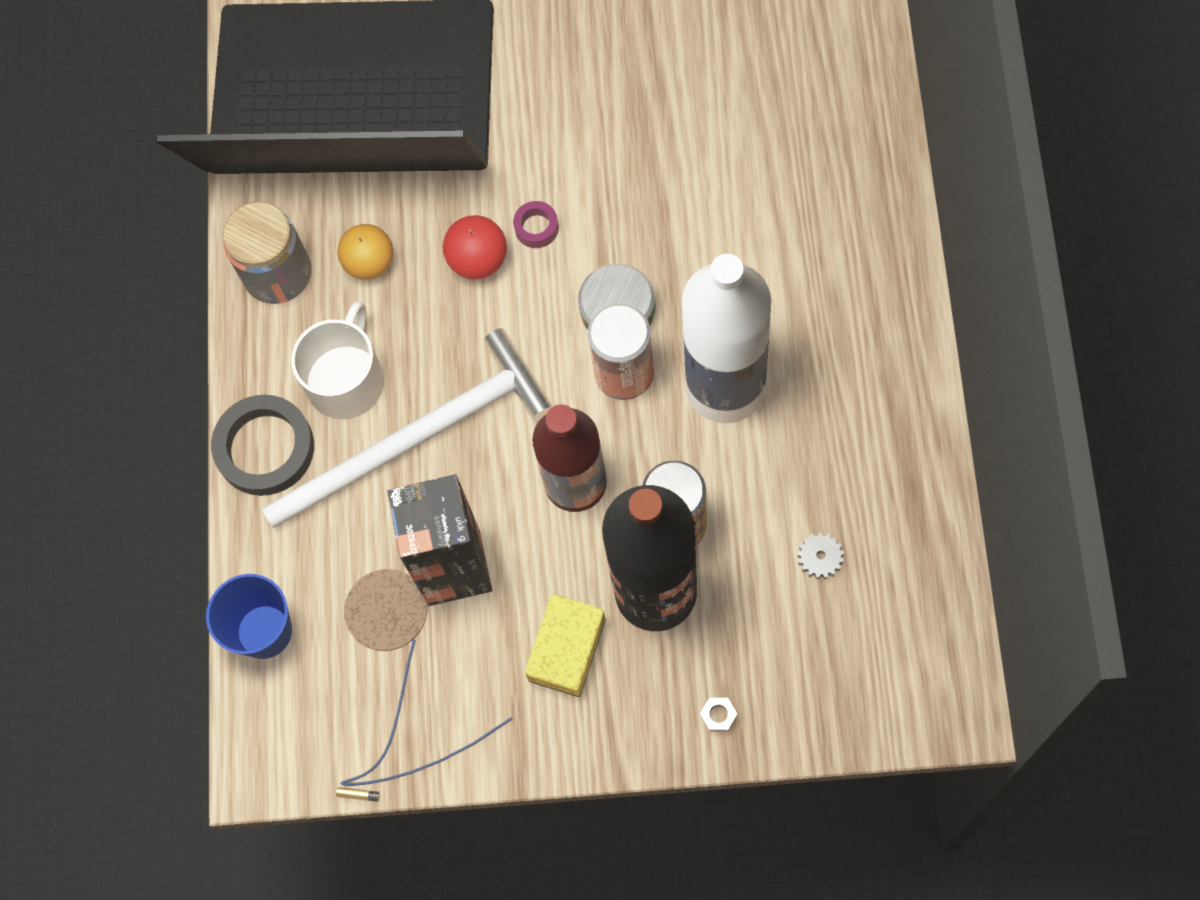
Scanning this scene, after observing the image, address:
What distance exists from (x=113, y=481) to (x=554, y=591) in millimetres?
1046

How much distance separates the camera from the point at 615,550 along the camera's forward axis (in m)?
1.772

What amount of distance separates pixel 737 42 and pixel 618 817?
1.066 metres

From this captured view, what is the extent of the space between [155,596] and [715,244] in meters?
1.084

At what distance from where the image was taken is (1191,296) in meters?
2.800

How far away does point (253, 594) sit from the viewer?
1994 millimetres

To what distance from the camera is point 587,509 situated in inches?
80.34

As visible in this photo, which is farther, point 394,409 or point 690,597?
point 394,409

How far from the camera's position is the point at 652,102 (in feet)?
7.211

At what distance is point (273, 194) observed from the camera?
2.188m

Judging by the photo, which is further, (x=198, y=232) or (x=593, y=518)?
(x=198, y=232)

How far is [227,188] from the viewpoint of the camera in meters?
2.194

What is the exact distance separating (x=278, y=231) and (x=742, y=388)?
20.98 inches

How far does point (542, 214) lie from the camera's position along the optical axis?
215.3 cm

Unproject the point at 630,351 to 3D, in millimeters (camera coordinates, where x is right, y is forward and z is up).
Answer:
(32, 1966, 103)

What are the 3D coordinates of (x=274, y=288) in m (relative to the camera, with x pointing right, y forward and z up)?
(-0.362, 2.098, 0.180)
